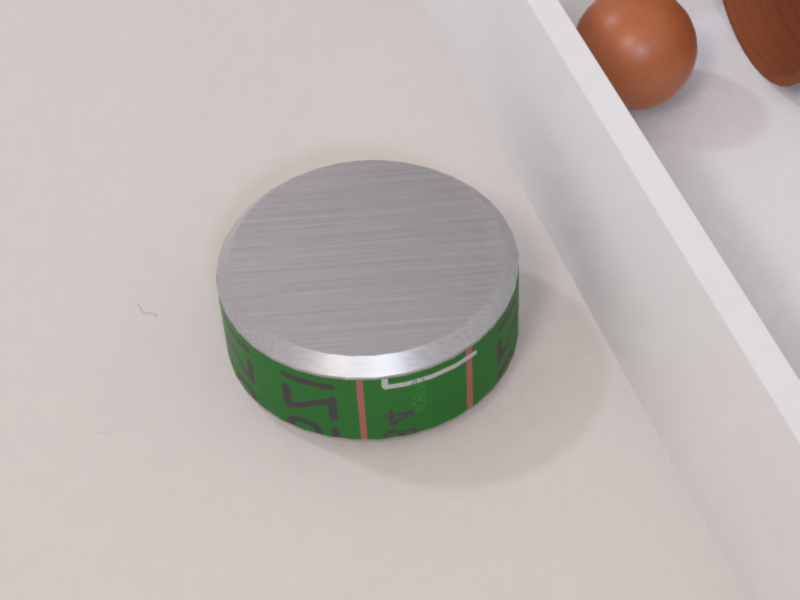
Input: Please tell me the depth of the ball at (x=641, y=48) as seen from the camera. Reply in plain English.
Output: 56.1 centimetres or so.
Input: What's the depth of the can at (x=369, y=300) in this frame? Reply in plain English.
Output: I'd estimate 49.3 centimetres.
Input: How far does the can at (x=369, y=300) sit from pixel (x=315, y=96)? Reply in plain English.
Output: Roughly 13.4 centimetres in a straight line.
